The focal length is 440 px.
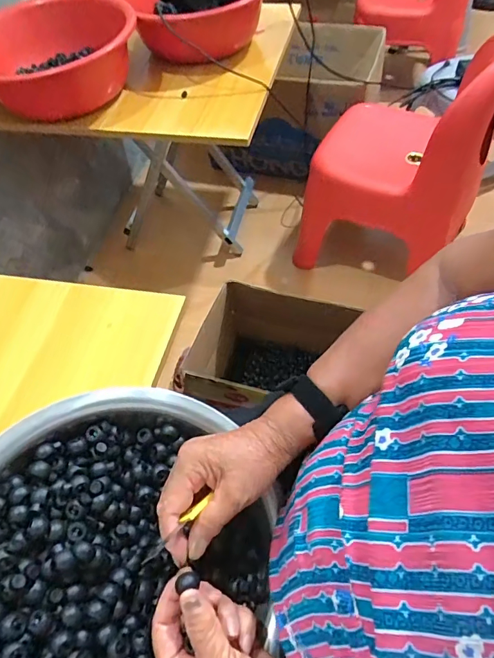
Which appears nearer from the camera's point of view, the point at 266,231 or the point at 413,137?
the point at 413,137

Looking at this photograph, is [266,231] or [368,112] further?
[266,231]

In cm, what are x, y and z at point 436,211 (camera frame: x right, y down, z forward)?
(44.0, -27.2, 101.2)

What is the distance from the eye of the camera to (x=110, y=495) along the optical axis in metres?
0.392

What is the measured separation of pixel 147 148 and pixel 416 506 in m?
1.085

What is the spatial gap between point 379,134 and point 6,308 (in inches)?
37.99

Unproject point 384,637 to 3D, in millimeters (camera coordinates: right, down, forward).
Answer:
(67, 151, 206)

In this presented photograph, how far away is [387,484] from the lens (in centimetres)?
23.9

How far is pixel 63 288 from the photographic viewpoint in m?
0.652

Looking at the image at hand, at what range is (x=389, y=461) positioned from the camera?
24.5cm

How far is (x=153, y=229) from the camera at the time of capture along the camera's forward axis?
1409 millimetres

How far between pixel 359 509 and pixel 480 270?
215mm

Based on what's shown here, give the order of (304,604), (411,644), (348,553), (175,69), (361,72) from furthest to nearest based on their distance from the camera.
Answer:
(361,72) > (175,69) > (304,604) > (348,553) > (411,644)

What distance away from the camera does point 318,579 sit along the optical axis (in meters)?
0.271

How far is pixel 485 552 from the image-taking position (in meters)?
0.184

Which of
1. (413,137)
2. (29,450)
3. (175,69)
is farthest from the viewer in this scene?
(413,137)

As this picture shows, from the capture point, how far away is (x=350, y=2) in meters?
2.059

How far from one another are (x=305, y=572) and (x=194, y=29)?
103.0 centimetres

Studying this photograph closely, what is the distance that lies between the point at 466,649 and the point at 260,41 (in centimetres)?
117.9

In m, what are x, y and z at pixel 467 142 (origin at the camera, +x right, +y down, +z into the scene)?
(0.452, -0.379, 0.897)

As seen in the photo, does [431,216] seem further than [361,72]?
No

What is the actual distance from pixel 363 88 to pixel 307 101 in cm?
15.9

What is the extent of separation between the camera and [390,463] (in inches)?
9.58
